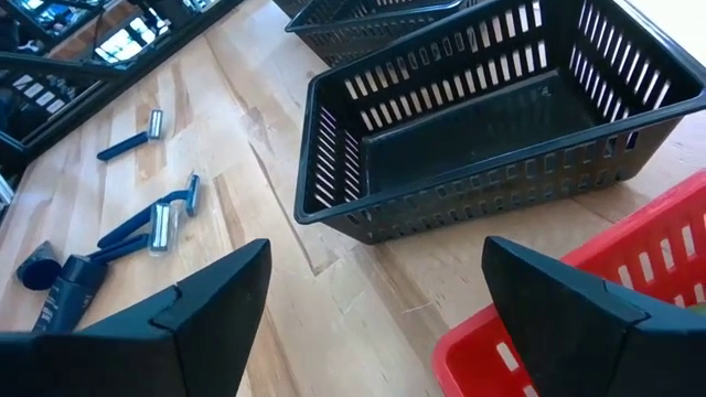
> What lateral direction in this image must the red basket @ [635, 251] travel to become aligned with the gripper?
Left
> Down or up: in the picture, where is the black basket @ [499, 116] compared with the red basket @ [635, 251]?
Up
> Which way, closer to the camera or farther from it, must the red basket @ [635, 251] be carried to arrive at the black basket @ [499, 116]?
Farther
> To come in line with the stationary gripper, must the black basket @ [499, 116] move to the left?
Yes
